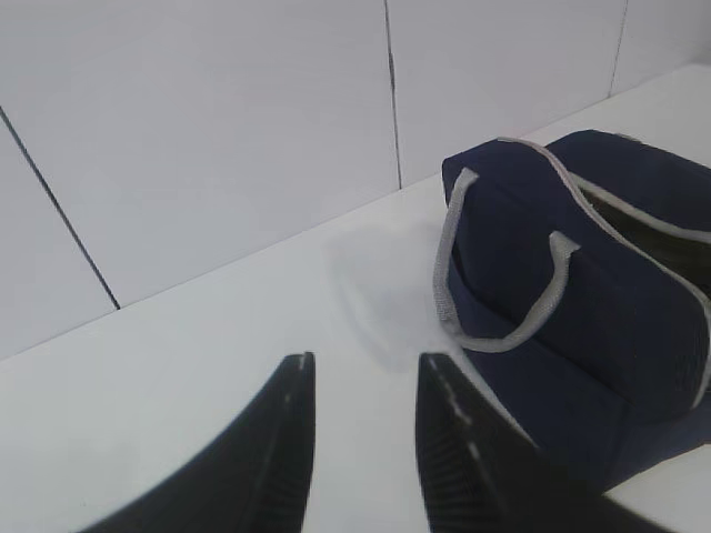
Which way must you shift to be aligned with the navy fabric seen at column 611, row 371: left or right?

Right

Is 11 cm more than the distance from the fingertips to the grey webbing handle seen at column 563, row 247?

No

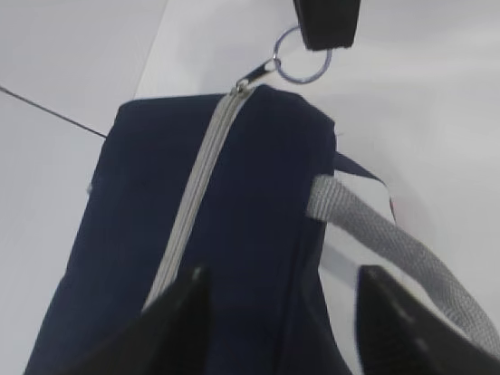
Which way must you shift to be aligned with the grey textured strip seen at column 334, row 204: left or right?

Right

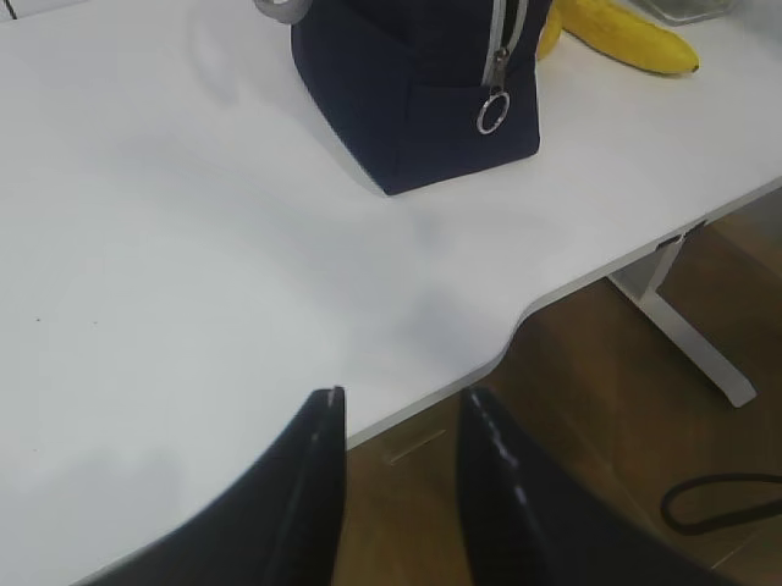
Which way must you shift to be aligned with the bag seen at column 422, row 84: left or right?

Right

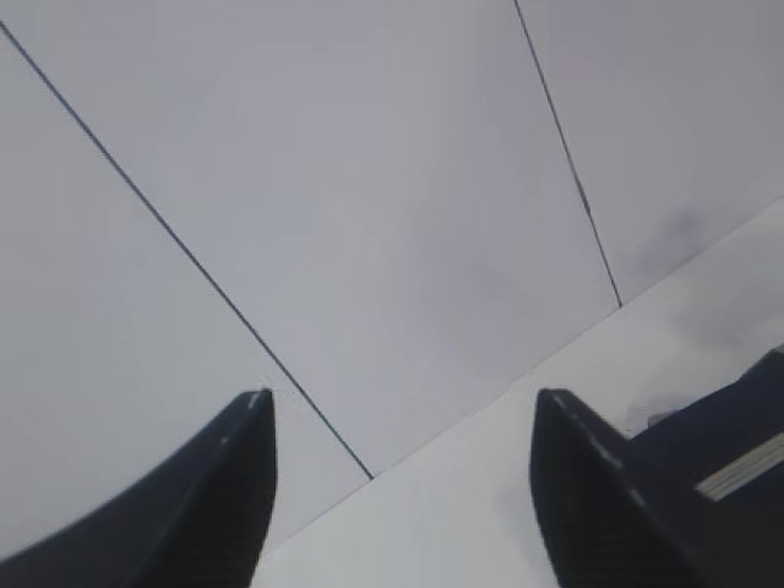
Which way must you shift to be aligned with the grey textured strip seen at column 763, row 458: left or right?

Right

